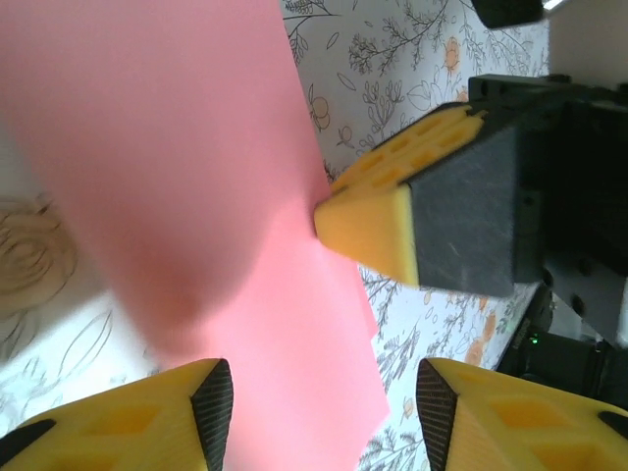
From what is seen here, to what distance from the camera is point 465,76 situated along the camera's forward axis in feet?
0.848

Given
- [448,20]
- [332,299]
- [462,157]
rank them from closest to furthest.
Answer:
[462,157] < [332,299] < [448,20]

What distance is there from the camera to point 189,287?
0.126 meters

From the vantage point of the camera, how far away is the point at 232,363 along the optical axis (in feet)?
0.457

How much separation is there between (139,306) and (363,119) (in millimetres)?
130

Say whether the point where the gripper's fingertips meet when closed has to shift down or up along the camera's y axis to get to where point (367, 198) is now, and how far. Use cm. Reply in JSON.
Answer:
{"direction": "up", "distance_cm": 4.6}

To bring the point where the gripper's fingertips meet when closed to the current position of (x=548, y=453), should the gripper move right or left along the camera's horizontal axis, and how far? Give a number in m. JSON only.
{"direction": "right", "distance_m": 0.033}

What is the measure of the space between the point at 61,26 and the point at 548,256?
15.9 cm

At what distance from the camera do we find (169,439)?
5.9 centimetres

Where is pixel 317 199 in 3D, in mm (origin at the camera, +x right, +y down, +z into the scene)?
(0, -15, 156)

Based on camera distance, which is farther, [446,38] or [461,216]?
[446,38]

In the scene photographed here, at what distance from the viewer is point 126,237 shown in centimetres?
11.3

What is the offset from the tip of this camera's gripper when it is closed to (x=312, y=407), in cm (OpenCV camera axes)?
(-0.4, 4.1, 7.5)

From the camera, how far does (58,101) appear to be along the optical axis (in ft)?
0.320

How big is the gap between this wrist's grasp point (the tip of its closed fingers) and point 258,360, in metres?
0.059

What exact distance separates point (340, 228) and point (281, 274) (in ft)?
0.105

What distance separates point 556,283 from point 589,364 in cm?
32.6

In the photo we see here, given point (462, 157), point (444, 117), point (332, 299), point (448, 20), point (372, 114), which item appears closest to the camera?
point (462, 157)

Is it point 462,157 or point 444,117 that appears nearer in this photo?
point 462,157

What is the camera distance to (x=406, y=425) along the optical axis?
0.849 ft

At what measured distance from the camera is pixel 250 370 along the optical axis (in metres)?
0.145

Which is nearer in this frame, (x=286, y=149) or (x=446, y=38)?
(x=286, y=149)

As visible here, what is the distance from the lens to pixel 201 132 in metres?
0.122

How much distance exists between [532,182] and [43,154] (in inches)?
5.45

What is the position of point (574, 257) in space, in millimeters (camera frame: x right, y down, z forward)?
(80, 7, 118)

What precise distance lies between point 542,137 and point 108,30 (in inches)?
4.96

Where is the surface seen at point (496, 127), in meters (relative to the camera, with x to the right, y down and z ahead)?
(0.050, -0.031, 0.107)
